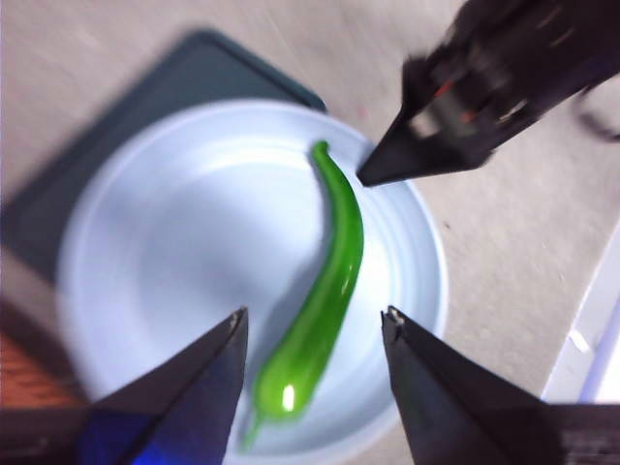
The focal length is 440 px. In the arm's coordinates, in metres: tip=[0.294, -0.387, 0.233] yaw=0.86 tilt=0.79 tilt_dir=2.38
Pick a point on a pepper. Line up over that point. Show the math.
Pepper: at (325, 291)
Spot straight below the gripper: (304, 389)
Offset right in the picture ≈ 0.011 m
Offset up in the picture ≈ 0.046 m
Picture right, in the arm's axes = (cos(yaw), sin(yaw)) = (cos(0.86), sin(0.86)) = (0.652, 0.758)
Picture up, in the arm's axes = (-sin(yaw), cos(yaw)) = (-0.758, 0.652)
Move = offset right * picture right + offset up * picture up = 0.011 * (0.652, 0.758) + 0.046 * (-0.758, 0.652) = (-0.028, 0.038) m
Target = tip + move = (0.294, -0.387) + (-0.028, 0.038) = (0.266, -0.349) m
Length of the move = sqrt((-0.028)^2 + 0.038^2) = 0.047 m
Lined up already (within 0.02 m)? 0.047 >= 0.02, so no
